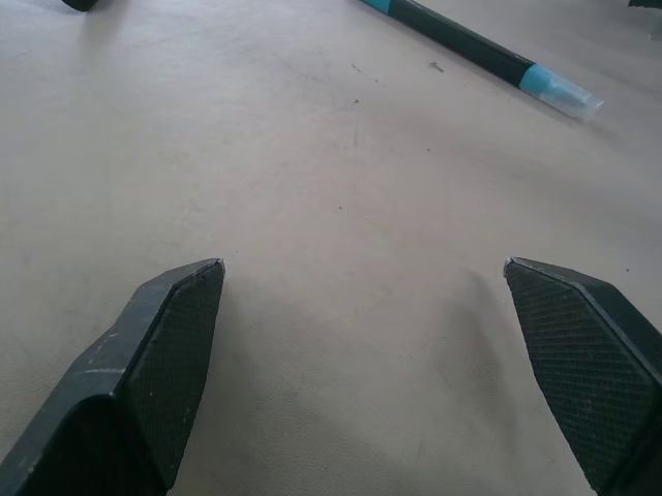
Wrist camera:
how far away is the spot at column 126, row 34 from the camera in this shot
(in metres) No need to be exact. 0.16 metres
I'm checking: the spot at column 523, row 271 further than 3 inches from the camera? Yes
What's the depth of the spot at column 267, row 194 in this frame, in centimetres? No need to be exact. 12 centimetres
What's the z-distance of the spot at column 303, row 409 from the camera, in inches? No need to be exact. 4 inches
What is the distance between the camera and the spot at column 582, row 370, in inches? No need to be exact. 3 inches
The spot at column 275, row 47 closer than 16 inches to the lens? Yes
